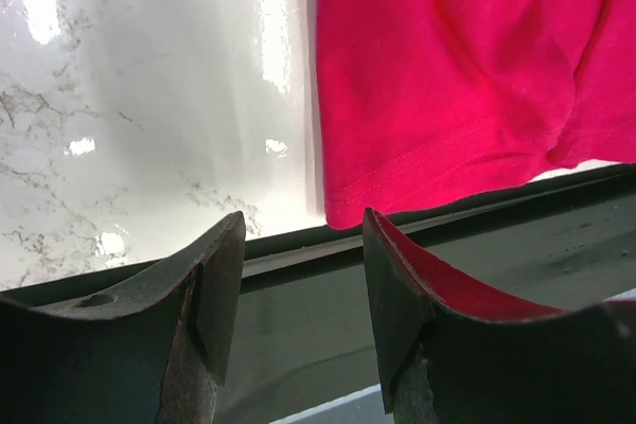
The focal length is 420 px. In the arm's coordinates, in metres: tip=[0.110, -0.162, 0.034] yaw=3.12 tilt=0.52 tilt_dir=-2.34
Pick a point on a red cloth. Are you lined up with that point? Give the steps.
Red cloth: at (477, 36)
Where the gripper would land: (276, 184)
Error right in the picture ≈ 0.074 m
Error up in the picture ≈ 0.058 m
Picture right, in the arm's axes = (cos(yaw), sin(yaw)) = (cos(3.12), sin(3.12)) = (-1.000, 0.022)
Picture up, in the arm's axes = (-sin(yaw), cos(yaw)) = (-0.022, -1.000)
Move = error right × picture right + error up × picture up = 0.074 × (-1.000, 0.022) + 0.058 × (-0.022, -1.000) = (-0.075, -0.056) m
New position = tip + move = (0.110, -0.162) + (-0.075, -0.056) = (0.035, -0.218) m
Distance to move = √((-0.075)² + (-0.056)²) = 0.094 m
Lined up (within 0.02 m)? 0.094 ≥ 0.02, so no
